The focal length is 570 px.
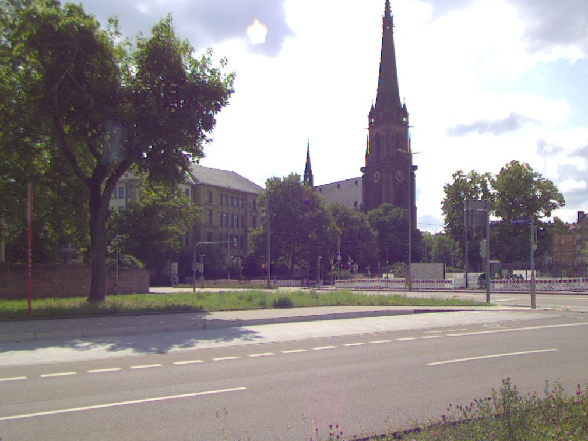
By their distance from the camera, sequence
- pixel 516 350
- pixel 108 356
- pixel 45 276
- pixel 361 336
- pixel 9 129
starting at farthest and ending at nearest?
pixel 45 276 → pixel 9 129 → pixel 361 336 → pixel 108 356 → pixel 516 350

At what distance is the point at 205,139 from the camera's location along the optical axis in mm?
20828

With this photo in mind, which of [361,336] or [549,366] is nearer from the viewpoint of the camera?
[549,366]

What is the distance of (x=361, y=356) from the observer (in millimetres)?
9263

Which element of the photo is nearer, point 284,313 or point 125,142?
point 284,313

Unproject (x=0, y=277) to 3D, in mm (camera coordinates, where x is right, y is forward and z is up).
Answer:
(-18329, 36655, -3474)

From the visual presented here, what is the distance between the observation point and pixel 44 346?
1166 cm

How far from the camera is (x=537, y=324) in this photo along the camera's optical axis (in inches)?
532

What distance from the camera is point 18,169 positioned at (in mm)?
32393

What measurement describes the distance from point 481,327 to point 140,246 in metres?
50.2

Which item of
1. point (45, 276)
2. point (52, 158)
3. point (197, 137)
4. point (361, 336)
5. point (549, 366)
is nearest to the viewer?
point (549, 366)

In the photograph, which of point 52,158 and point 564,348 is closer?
point 564,348

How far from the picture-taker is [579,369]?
752 cm

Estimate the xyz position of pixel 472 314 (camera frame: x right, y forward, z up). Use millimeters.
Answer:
(5235, 16411, -2632)

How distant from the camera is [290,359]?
9.13 m

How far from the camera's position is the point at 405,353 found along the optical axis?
30.1 feet

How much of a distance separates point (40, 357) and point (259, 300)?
933 cm

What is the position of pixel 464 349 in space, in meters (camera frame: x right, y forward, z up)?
(2.91, 9.55, -2.10)

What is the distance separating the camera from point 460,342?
1041 centimetres

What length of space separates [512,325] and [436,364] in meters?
6.00

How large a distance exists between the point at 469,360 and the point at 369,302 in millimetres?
10749

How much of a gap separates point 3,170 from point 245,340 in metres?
29.4

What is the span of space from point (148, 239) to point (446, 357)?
55.7 meters
